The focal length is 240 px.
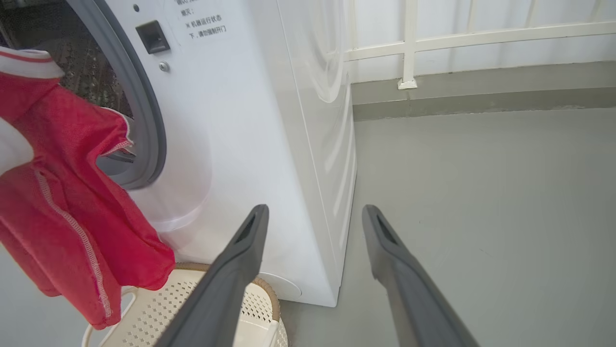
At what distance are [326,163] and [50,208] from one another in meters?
0.324

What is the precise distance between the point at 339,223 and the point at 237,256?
0.383 meters

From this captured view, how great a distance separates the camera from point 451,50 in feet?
3.054

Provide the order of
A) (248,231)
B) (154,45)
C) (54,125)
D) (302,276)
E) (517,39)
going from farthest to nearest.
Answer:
1. (517,39)
2. (302,276)
3. (54,125)
4. (154,45)
5. (248,231)

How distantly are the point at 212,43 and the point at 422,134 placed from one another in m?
0.781

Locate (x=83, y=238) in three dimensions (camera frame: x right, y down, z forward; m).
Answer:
(-0.257, 0.075, 0.260)

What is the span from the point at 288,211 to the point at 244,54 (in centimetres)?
16.6

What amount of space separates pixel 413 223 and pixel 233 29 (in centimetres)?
53.6

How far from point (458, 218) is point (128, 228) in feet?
2.054

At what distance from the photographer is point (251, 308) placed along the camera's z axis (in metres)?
0.416

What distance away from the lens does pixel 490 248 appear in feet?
1.503

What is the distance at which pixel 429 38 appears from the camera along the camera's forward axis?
86.3 cm

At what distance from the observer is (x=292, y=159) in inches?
8.58

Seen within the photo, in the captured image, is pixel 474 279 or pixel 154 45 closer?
pixel 154 45

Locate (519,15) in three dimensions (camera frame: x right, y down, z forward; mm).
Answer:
(745, -554, 766)

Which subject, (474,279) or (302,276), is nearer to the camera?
(302,276)

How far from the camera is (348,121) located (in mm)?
525

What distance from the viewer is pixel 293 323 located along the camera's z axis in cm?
43.4

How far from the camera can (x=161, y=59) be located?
0.199m

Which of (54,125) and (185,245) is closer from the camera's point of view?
(54,125)

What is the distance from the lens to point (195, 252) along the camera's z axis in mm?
396

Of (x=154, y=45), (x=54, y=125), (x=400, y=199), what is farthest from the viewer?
(x=400, y=199)

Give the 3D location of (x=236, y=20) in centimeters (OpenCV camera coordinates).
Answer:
(-4.5, -9.9, 14.8)
